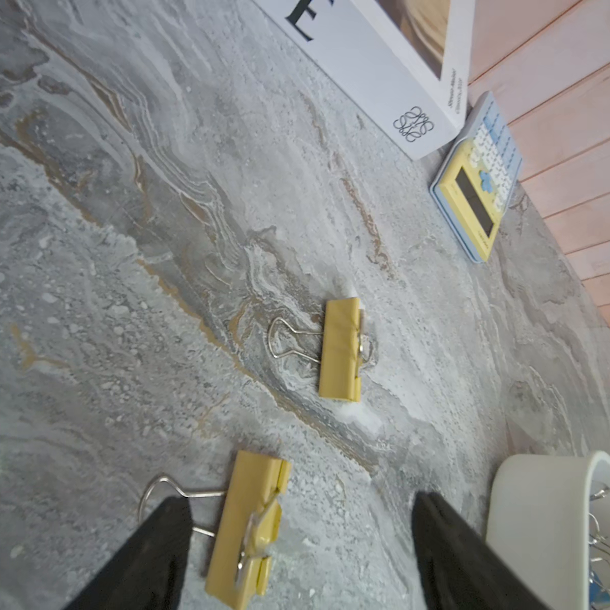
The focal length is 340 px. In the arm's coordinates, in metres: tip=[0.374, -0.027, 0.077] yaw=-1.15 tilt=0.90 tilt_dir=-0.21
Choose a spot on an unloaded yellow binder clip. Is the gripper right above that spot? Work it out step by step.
Unloaded yellow binder clip: at (249, 528)
Where the gripper would land: (213, 467)
Gap right in the picture ~ 0.008 m
Gap up in the picture ~ -0.019 m
Picture right, in the arm's axes = (cos(yaw), sin(yaw)) = (cos(-1.15), sin(-1.15)) = (0.408, -0.913)
Picture up, in the arm's axes = (-sin(yaw), cos(yaw)) = (0.913, 0.408)
Move = gap right * picture right + gap up * picture up = 0.008 * (0.408, -0.913) + (-0.019) * (0.913, 0.408) = (-0.014, -0.015) m
Target = tip + move = (0.374, -0.027) + (-0.014, -0.015) = (0.360, -0.042) m
Length of the move = sqrt((-0.014)**2 + (-0.015)**2) = 0.021 m
Lined up (within 0.02 m)? 0.021 >= 0.02, so no
